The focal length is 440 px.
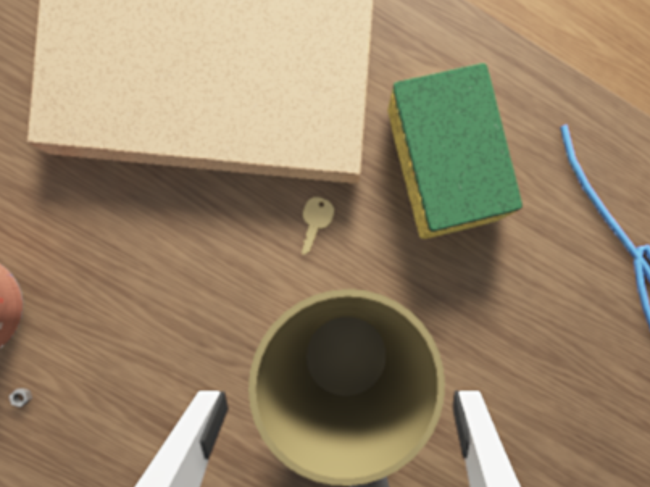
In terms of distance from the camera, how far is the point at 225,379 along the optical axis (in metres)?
0.302

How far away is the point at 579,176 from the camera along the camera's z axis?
0.306 m

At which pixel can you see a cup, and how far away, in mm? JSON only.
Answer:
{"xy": [345, 387], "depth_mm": 293}

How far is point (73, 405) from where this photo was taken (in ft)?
0.998

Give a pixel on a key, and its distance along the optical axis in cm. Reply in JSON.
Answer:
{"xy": [316, 220], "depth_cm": 31.0}

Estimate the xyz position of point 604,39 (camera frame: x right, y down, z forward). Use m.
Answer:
(0.793, -0.569, 1.235)

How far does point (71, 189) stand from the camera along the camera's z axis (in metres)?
0.324

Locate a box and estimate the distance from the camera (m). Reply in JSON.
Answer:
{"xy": [200, 60], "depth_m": 0.308}

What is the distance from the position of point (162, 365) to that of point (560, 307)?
28.1cm

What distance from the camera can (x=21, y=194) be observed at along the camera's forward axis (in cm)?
32.5

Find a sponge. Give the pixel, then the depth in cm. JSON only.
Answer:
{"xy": [454, 150], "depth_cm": 27.8}

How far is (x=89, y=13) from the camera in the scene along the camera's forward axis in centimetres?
31.4

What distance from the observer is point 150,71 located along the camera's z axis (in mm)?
308

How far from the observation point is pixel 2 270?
30.9cm

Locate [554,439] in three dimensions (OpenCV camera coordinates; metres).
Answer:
(0.165, 0.141, 0.285)
